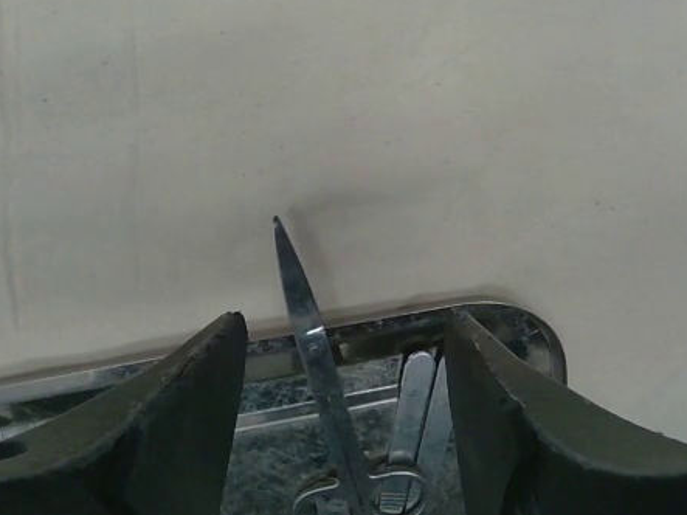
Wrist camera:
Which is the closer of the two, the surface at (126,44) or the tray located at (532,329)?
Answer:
the surface at (126,44)
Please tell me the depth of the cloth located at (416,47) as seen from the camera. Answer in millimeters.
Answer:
That's 187 mm.
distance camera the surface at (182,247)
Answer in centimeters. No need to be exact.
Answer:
The depth is 20 cm.
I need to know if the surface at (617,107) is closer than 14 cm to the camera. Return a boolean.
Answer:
False
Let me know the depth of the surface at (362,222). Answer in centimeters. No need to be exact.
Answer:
About 20 cm from the camera.
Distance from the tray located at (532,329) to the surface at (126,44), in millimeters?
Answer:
Close to 166 mm.
